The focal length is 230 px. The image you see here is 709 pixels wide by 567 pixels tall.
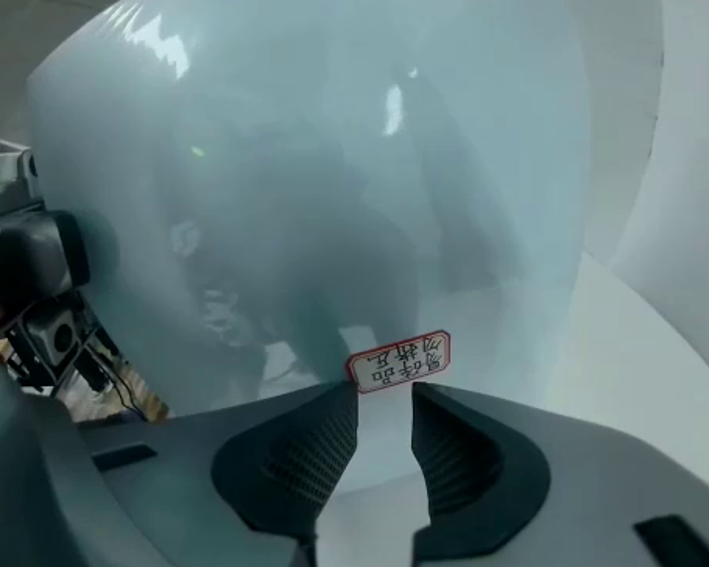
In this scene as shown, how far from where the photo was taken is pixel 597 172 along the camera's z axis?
254 millimetres

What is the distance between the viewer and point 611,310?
235 millimetres

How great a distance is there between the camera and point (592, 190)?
0.28 metres

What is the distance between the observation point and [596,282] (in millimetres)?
278

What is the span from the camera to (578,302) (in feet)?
0.88

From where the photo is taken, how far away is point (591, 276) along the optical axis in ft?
0.95

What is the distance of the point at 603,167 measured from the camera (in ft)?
0.78

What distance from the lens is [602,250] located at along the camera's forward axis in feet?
0.95

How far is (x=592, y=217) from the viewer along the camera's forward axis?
294 mm
